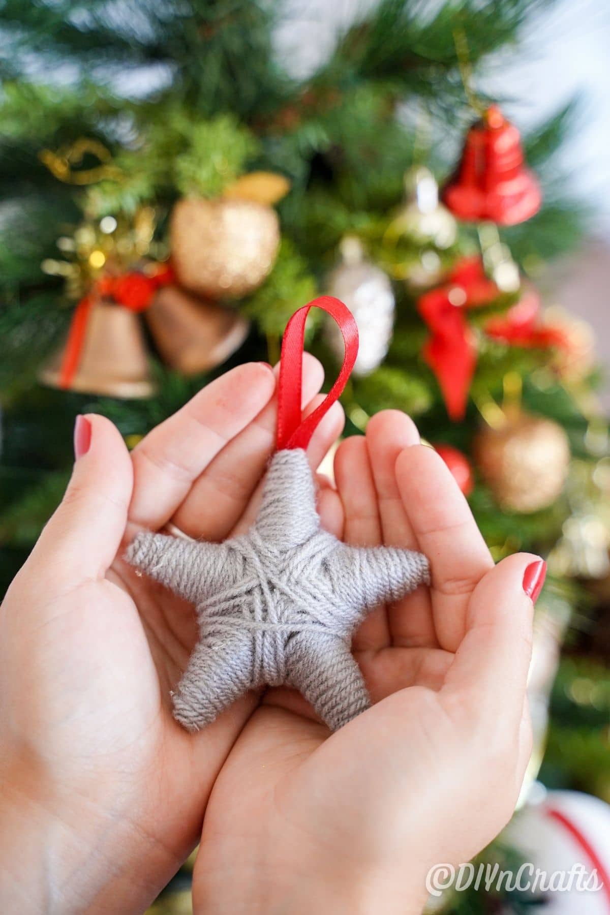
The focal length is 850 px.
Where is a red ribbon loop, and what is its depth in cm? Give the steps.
Position in the image: (295, 370)
Opposite edges: (285, 448), (331, 296)
Apparent size = √((331 − 285)² + (448 − 296)²) = 159 px
Real size ≈ 4.8 cm
Distance = focal length × real size ÷ apparent size = 850 × 4.8 ÷ 159 = 25.7 cm
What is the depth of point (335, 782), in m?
0.213
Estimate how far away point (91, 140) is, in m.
0.315
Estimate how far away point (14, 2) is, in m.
0.274
